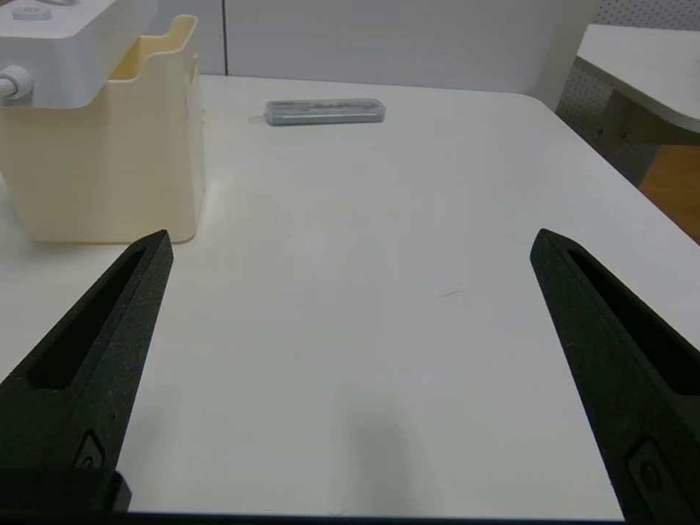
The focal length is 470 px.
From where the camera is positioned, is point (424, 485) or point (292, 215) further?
point (292, 215)

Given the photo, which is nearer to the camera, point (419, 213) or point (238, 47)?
point (419, 213)

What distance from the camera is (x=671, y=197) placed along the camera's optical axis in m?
1.94

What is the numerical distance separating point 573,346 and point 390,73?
575 mm

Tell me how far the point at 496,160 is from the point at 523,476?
1.088ft

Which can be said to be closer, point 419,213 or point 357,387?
point 357,387

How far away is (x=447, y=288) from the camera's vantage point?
312 mm

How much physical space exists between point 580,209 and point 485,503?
291 millimetres

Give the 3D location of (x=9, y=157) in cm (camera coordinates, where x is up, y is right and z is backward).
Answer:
(5.9, -19.1, -24.9)

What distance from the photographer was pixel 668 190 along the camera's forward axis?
1979 mm

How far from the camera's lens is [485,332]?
283 millimetres

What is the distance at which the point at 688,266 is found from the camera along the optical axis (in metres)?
0.36

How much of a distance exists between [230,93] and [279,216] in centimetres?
26.9

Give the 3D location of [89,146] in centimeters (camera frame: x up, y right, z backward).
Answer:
(6.5, -14.5, -25.1)

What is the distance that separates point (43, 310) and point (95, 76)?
134mm

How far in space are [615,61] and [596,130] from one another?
0.15 meters

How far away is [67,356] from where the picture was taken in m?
0.08

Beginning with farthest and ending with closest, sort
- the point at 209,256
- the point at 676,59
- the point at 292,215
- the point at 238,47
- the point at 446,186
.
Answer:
the point at 676,59 > the point at 238,47 > the point at 446,186 > the point at 292,215 > the point at 209,256

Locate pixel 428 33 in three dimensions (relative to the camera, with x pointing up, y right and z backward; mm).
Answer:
(279, 94, -586)

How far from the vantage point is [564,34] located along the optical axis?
616 mm

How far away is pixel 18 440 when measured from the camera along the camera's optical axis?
0.06m

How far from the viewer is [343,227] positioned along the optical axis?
0.35 metres

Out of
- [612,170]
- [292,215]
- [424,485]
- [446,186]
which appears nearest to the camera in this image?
[424,485]
